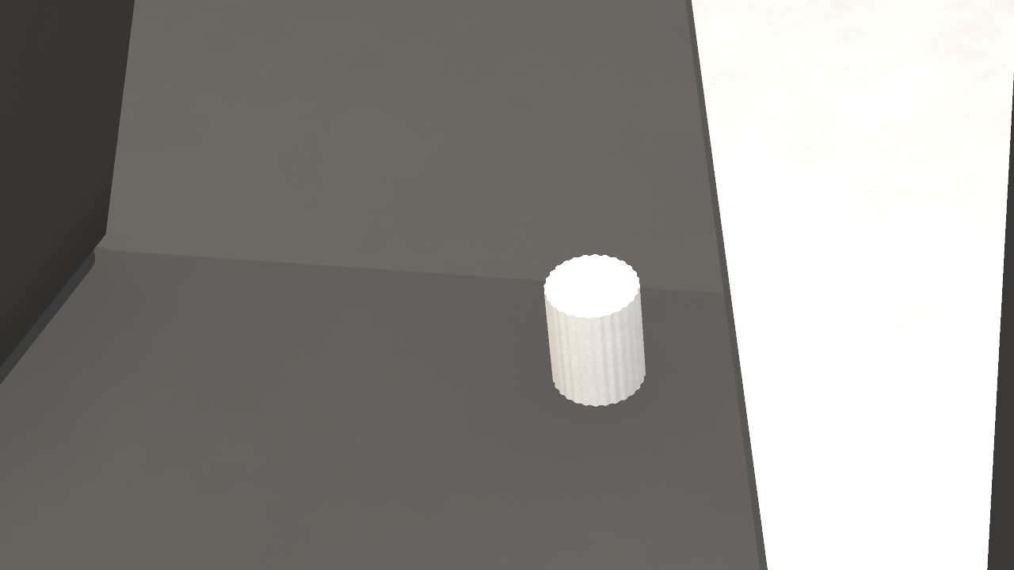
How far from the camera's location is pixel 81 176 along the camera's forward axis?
2.265 ft

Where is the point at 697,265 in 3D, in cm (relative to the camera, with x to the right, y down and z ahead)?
(5.2, -0.5, 71.4)

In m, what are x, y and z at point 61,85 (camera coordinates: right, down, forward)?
(-0.109, -0.049, 0.644)

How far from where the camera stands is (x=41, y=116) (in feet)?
2.100

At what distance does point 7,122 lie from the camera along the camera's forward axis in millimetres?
619

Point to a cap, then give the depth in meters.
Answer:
(595, 329), 0.659 meters

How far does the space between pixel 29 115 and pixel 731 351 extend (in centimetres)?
19.1

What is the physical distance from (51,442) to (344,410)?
3.00 inches

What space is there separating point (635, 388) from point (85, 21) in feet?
0.550

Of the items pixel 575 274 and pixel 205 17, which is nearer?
pixel 575 274

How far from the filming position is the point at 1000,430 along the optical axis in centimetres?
134.9

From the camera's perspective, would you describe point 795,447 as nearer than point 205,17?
No

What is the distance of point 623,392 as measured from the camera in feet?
2.216

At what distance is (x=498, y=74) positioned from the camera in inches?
30.98

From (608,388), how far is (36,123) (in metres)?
0.158

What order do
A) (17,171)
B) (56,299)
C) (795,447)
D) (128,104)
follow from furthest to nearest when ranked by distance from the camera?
1. (795,447)
2. (128,104)
3. (56,299)
4. (17,171)

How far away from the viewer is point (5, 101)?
61.2cm

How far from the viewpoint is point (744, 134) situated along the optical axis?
216.9 centimetres
